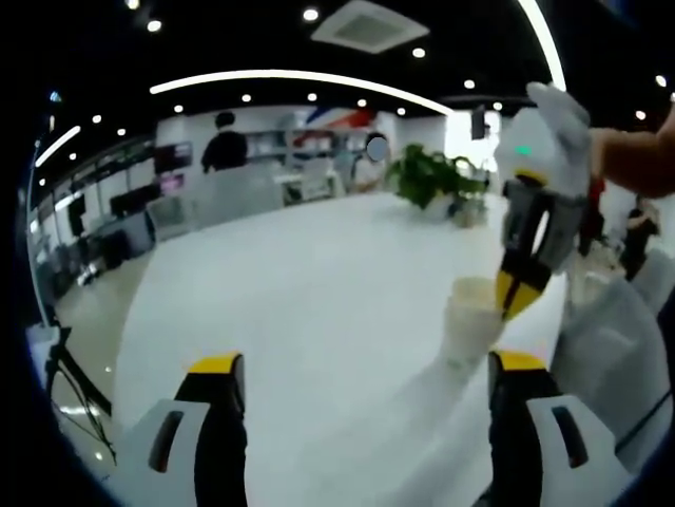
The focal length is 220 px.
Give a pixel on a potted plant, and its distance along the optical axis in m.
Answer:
(426, 174), 0.723 m

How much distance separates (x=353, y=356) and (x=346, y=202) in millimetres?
1028

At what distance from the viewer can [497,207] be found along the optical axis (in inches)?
48.57

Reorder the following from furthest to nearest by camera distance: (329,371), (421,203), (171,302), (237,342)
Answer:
(421,203), (171,302), (237,342), (329,371)

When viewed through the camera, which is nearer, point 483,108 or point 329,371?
point 329,371

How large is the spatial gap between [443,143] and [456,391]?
6.564 m

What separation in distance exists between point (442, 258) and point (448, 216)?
16.65 inches

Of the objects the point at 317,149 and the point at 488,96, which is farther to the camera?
the point at 317,149

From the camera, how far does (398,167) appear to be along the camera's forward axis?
832 mm

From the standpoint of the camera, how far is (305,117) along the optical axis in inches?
180.42

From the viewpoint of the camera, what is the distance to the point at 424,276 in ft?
1.578

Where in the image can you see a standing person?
(224, 144)

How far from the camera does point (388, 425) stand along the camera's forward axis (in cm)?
19.4

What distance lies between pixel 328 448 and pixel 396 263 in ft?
1.412

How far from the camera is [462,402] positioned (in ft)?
0.684

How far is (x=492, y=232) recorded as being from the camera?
763 millimetres

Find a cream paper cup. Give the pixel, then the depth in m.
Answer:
(466,324), 0.202 m

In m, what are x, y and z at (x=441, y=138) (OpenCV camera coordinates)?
(2.263, -3.389, 5.378)

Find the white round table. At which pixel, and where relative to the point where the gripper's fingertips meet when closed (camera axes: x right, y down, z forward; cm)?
[316, 284], offset (-8.7, 0.0, 33.3)

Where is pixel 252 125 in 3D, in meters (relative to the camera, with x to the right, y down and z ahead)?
(-2.402, -2.992, 3.929)

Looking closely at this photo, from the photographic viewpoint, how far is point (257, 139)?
4.124 meters
